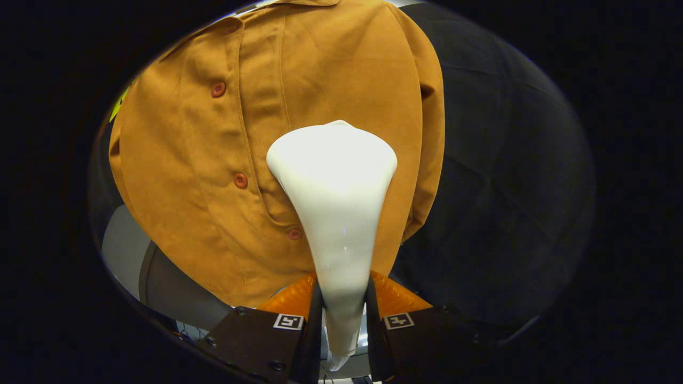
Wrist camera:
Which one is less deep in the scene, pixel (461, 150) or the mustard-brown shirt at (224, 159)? mustard-brown shirt at (224, 159)
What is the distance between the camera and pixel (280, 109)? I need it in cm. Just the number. 11.0
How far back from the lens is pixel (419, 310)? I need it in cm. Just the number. 6.6
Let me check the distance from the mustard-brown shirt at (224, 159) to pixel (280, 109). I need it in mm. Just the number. 66
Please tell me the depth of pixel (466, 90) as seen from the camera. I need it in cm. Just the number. 35.2
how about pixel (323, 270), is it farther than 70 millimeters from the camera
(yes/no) Yes
